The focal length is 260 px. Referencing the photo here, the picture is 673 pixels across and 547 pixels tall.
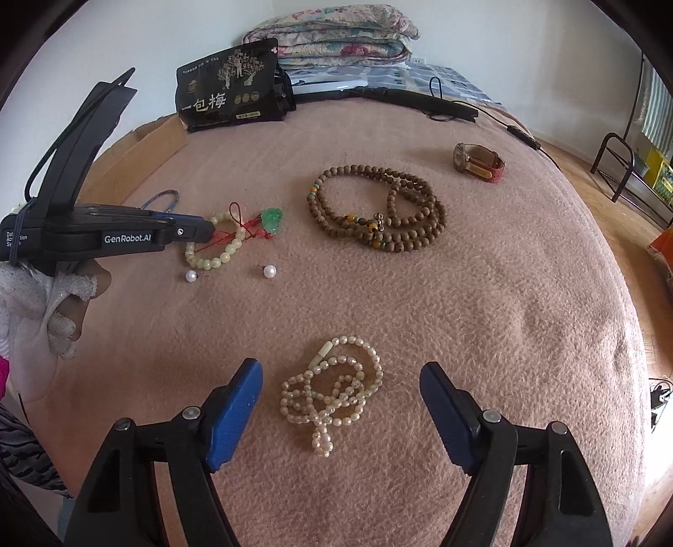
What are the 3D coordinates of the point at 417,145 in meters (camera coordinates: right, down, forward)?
(0.094, -0.175, 0.263)

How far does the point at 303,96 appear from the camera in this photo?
0.37 metres

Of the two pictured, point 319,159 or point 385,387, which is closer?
point 385,387

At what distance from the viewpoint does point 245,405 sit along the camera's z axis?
3.61 inches

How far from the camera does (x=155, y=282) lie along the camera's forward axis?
17.4 cm

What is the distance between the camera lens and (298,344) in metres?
0.14

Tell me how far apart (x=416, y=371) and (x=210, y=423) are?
0.10 metres

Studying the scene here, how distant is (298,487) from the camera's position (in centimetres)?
10.0

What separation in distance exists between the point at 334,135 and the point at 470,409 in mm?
322

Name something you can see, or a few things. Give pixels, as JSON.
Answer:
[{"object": "black cable", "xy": [440, 87]}, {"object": "cream pearl necklace", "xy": [332, 391]}, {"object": "bracelet", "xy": [219, 262]}]

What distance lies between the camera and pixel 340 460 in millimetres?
107

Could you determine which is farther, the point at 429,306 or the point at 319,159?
the point at 319,159

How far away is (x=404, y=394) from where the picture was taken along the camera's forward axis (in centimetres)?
12.3

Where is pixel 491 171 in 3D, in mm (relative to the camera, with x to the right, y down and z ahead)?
(155, -122, 207)

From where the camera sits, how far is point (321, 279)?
0.16 meters

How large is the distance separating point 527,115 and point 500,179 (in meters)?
1.66

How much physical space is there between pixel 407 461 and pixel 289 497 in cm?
6.1

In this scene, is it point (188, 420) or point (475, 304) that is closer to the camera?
point (188, 420)
